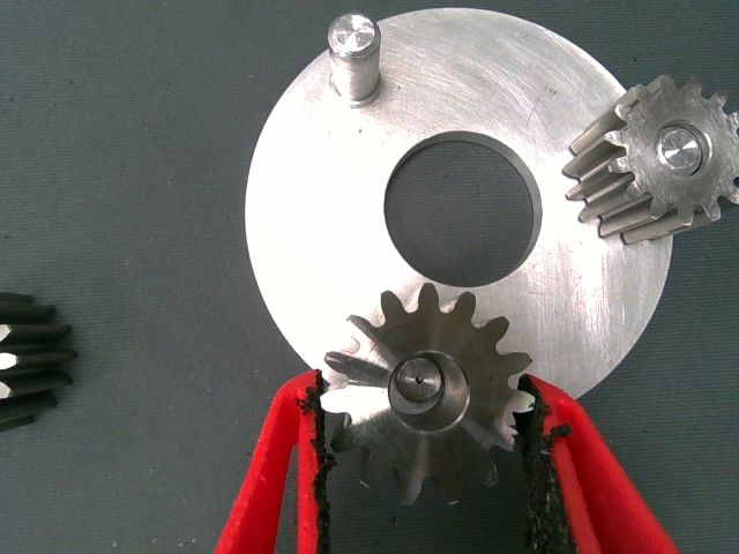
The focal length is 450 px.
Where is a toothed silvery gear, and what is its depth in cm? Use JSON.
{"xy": [424, 395], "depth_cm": 8.7}
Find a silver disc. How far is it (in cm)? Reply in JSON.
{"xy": [491, 80], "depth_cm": 14.4}
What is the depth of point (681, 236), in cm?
14.7
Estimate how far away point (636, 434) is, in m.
0.14
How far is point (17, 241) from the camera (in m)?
0.14
